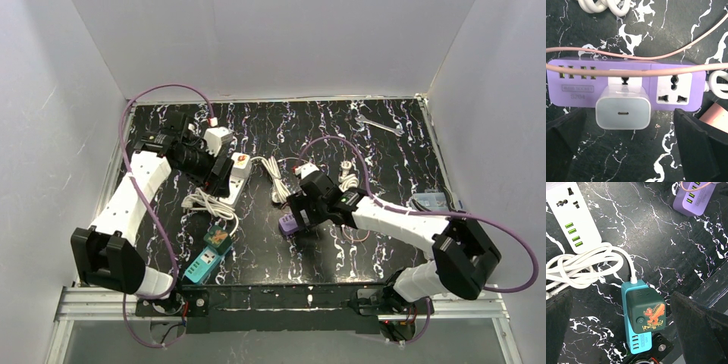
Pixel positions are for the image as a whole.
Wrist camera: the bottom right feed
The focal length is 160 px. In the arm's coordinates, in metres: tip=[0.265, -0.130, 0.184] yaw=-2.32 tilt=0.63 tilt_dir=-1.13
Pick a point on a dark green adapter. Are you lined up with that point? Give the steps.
Dark green adapter: at (644, 312)
Where the gripper would land if lowered straight down: (600, 261)
Offset right in the image ~ 0.058 m
Offset up in the image ~ -0.071 m
Image right, in the arm's axes = (cos(yaw), sin(yaw)) = (cos(-2.32), sin(-2.32)) = (-0.681, -0.732)
Image up, in the arm's axes = (-sin(yaw), cos(yaw)) = (0.732, -0.681)
Move = offset right * image right + offset up * image up = 0.058 * (-0.681, -0.732) + (-0.071) * (0.732, -0.681) = (-0.091, 0.006) m
Target = tip + move = (0.265, -0.130) + (-0.091, 0.006) = (0.174, -0.124) m
Distance to move = sqrt((-0.091)**2 + 0.006**2) = 0.091 m
Lined up (within 0.02 m)? 0.091 >= 0.02, so no
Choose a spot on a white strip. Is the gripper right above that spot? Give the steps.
White strip: at (574, 216)
Where the gripper would land if lowered straight down: (600, 261)
Offset right in the image ~ -0.037 m
Offset up in the image ~ 0.072 m
Image right, in the arm's axes = (cos(yaw), sin(yaw)) = (cos(-2.32), sin(-2.32)) = (-0.681, -0.732)
Image up, in the arm's axes = (-sin(yaw), cos(yaw)) = (0.732, -0.681)
Move = offset right * image right + offset up * image up = -0.037 * (-0.681, -0.732) + 0.072 * (0.732, -0.681) = (0.078, -0.022) m
Target = tip + move = (0.265, -0.130) + (0.078, -0.022) = (0.343, -0.152) m
Distance to move = sqrt(0.078**2 + (-0.022)**2) = 0.081 m
Lined up (within 0.02 m)? 0.081 >= 0.02, so no
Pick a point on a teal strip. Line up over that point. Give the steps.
Teal strip: at (632, 337)
Where the gripper would land if lowered straight down: (600, 261)
Offset right in the image ~ 0.060 m
Offset up in the image ~ -0.166 m
Image right, in the arm's axes = (cos(yaw), sin(yaw)) = (cos(-2.32), sin(-2.32)) = (-0.681, -0.732)
Image up, in the arm's axes = (-sin(yaw), cos(yaw)) = (0.732, -0.681)
Move = offset right * image right + offset up * image up = 0.060 * (-0.681, -0.732) + (-0.166) * (0.732, -0.681) = (-0.162, 0.069) m
Target = tip + move = (0.265, -0.130) + (-0.162, 0.069) = (0.103, -0.061) m
Distance to move = sqrt((-0.162)**2 + 0.069**2) = 0.176 m
Lined up before moving (within 0.02 m)? 0.176 >= 0.02, so no
